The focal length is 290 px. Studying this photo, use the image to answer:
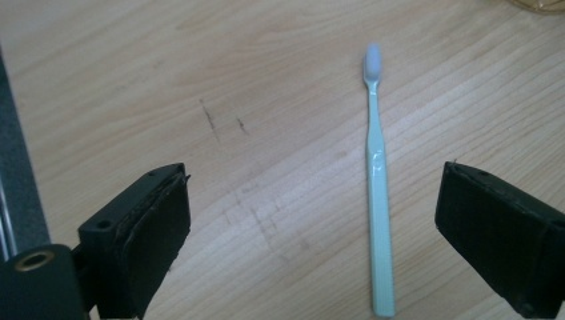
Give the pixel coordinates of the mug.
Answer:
(540,7)

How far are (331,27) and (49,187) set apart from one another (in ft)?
0.873

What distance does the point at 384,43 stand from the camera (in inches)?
9.11

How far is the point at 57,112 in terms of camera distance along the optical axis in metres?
0.254

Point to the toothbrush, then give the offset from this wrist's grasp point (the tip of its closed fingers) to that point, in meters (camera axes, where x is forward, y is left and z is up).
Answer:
[376,175], offset (0.084, -0.054, -0.003)

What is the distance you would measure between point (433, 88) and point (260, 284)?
187 mm

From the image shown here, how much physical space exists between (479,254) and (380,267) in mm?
107

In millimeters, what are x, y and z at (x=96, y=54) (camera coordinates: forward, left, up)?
(268, 174, 99)

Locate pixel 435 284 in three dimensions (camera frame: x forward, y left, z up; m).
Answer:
(0.177, -0.094, -0.077)

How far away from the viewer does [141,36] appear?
267 millimetres

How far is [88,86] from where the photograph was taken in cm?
25.8

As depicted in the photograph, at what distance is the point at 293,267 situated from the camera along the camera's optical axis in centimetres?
19.1

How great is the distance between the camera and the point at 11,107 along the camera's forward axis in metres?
0.262

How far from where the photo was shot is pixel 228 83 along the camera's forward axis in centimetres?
23.9

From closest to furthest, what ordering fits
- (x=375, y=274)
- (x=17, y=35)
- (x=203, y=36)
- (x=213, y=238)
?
(x=375, y=274)
(x=213, y=238)
(x=203, y=36)
(x=17, y=35)

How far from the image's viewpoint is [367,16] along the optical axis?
0.241m

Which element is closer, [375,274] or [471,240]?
[471,240]

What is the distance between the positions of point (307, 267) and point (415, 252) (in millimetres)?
70

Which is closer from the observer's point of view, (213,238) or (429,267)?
(429,267)
